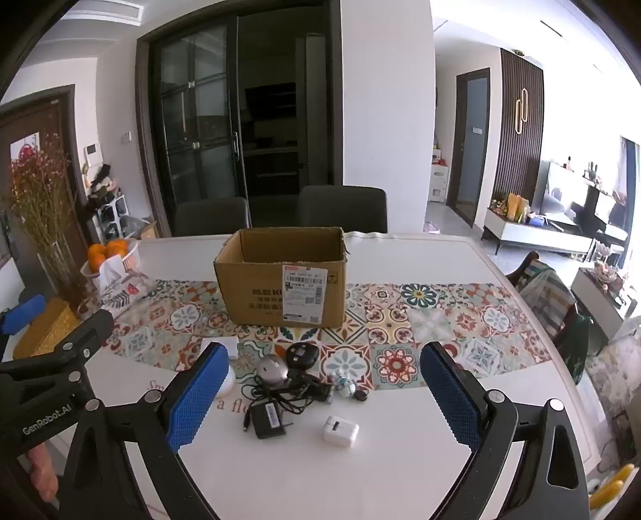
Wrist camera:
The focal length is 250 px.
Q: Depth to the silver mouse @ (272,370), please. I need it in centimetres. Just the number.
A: 37.0
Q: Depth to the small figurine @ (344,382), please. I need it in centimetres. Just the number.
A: 35.4
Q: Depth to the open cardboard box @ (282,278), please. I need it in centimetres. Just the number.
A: 41.2
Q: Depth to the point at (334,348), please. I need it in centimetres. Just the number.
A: 44.3
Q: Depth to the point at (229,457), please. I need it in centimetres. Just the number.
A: 26.6
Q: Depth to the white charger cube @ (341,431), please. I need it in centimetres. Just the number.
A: 27.1
